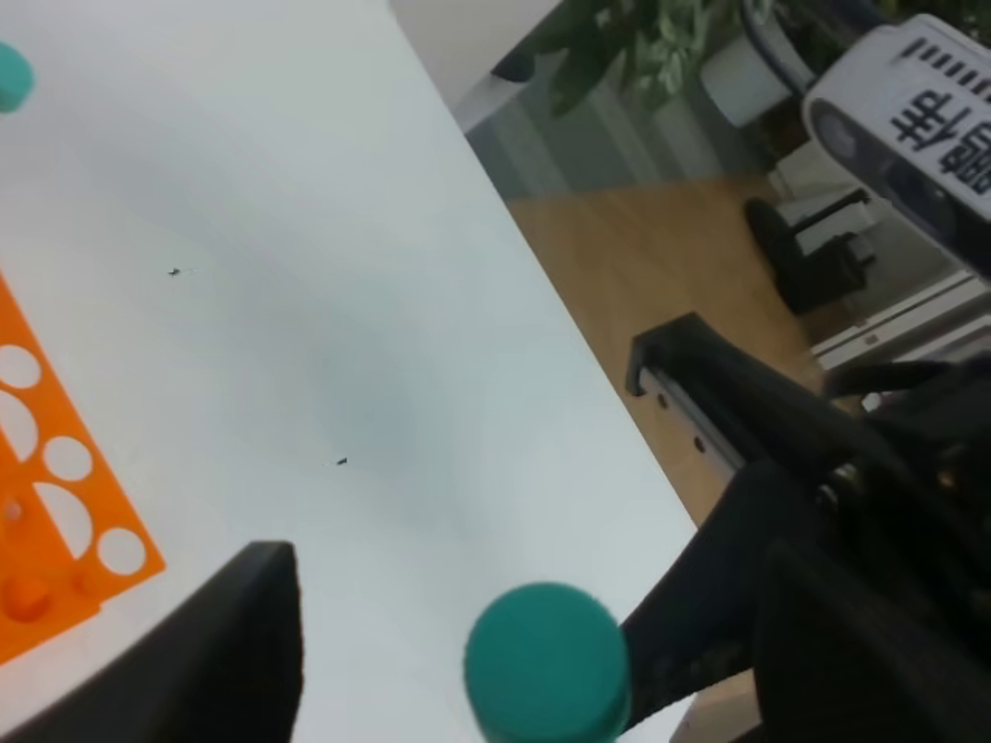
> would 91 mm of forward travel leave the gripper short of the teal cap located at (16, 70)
yep
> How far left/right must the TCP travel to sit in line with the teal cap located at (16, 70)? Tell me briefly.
159 mm to the left, roughly.
